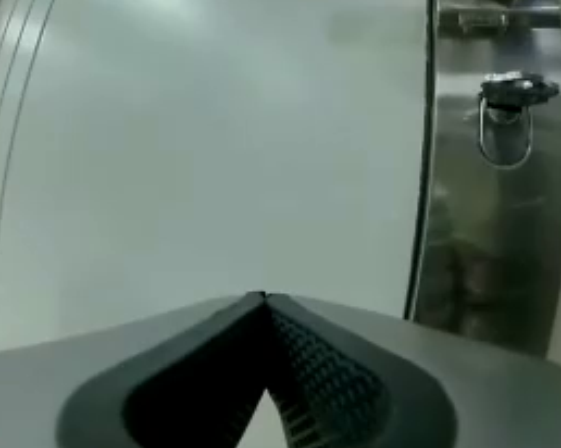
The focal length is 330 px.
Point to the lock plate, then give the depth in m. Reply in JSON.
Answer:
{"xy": [468, 227], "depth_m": 0.143}

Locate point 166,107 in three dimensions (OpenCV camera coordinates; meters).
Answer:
(-0.084, -0.083, 0.222)

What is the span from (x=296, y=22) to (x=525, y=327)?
208 mm

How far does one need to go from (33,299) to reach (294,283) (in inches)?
11.25

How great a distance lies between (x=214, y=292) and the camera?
0.207 meters

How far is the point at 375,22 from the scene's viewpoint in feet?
0.528

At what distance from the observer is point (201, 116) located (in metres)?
0.209

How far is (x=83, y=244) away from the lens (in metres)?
0.260

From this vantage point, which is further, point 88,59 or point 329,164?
point 88,59

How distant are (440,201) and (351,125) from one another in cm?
6.1

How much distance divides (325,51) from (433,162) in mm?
90

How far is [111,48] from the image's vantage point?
9.85 inches

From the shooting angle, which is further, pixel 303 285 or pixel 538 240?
pixel 303 285

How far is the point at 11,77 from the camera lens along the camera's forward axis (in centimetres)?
33.9

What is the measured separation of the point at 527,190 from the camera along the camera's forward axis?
0.431 feet

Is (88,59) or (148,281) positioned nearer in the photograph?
(148,281)

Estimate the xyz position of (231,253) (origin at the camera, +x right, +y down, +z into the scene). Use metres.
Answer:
(-0.029, 0.018, 0.201)

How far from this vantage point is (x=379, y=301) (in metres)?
0.169
